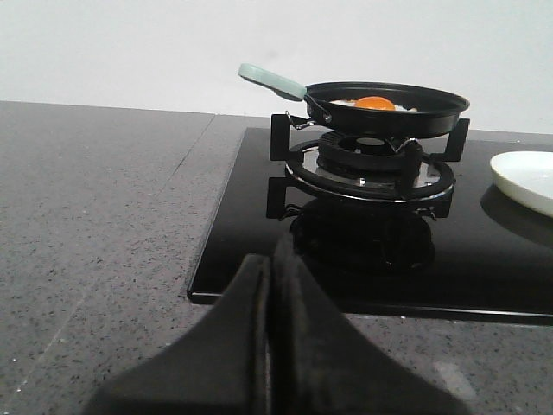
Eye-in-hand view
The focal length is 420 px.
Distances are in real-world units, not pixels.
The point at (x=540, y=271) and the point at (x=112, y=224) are 32 centimetres apart.
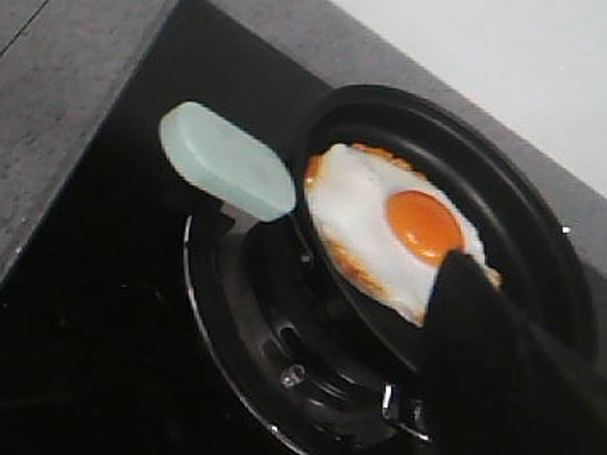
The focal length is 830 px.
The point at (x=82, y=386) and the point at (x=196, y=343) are 6 centimetres apart.
